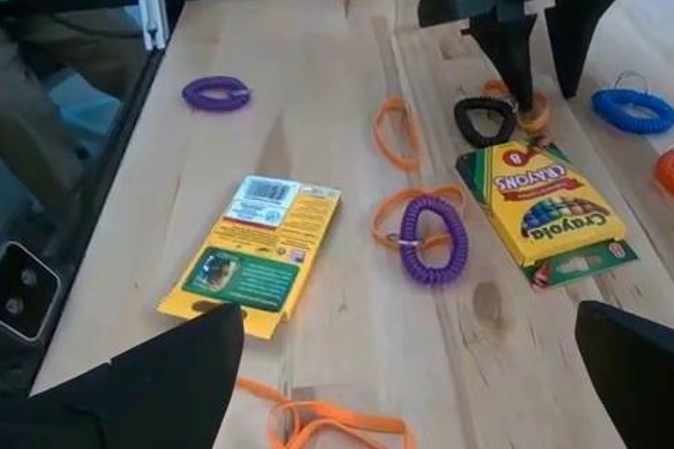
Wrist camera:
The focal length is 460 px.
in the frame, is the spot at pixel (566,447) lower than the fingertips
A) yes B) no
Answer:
A
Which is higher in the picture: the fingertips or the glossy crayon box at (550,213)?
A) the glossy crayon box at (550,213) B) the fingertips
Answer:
A
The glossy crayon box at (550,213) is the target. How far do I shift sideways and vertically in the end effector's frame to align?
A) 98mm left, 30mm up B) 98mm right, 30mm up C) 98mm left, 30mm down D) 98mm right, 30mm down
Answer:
D
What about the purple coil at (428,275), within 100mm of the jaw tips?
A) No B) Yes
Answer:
A
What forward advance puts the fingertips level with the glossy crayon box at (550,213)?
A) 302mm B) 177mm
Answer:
B
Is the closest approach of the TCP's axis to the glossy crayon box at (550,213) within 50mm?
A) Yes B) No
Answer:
B
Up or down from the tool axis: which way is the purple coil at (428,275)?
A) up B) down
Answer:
B
